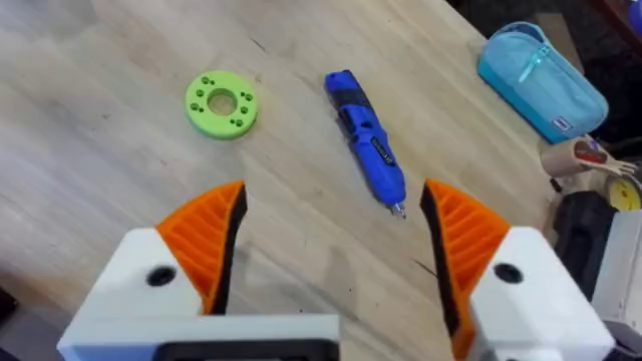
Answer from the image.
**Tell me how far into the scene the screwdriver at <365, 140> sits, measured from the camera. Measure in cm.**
49 cm

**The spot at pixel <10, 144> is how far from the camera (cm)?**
40 cm

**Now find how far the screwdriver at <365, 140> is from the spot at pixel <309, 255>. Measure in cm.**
17 cm

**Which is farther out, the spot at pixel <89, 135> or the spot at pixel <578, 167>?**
The spot at pixel <578, 167>

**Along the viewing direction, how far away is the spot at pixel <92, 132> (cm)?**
43 cm

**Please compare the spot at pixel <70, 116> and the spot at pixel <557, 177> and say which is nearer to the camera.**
The spot at pixel <70, 116>

